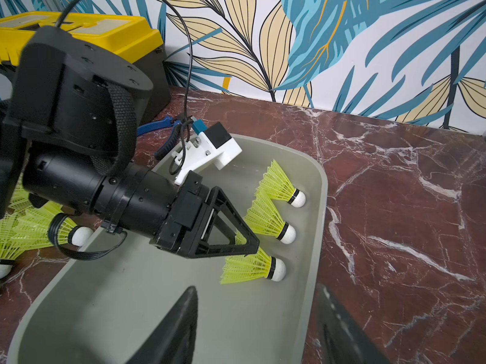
Q1. Fingertips: closer than 300 mm to the neon yellow-green plastic shuttlecock at pixel (257,266)? True or false?
A1. true

